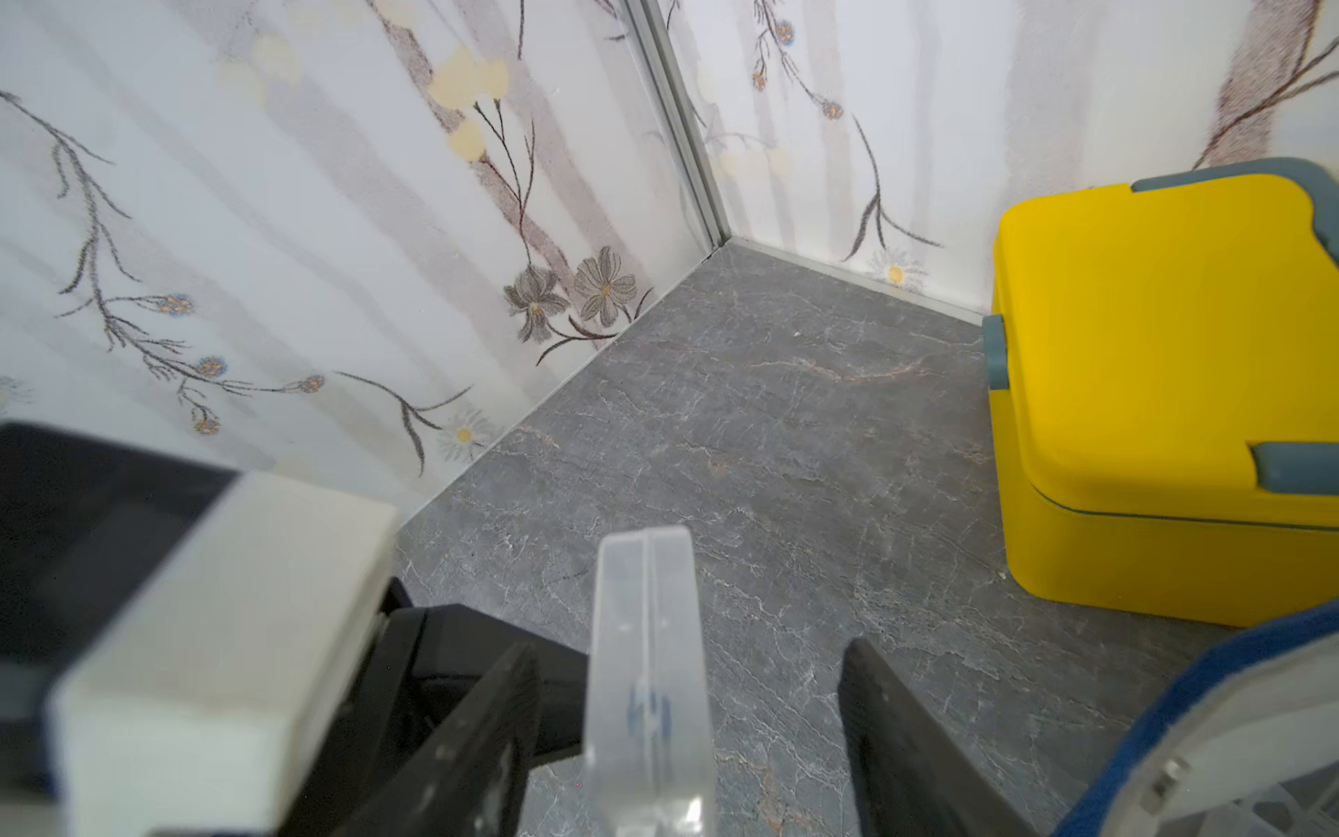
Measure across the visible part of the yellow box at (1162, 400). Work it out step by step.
Real span: about 24.4 cm
Edges: (1162, 178), (1162, 614)
Apparent span = 614 - 178 = 436 px
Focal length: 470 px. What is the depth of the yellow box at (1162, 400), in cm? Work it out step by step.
Depth = focal length * real span / apparent span = 470 * 24.4 / 436 = 26.3 cm
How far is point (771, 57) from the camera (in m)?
0.50
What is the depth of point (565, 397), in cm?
66.3
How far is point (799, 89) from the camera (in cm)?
50.1
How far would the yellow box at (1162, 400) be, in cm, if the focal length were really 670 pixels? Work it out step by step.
Depth = focal length * real span / apparent span = 670 * 24.4 / 436 = 37.5 cm
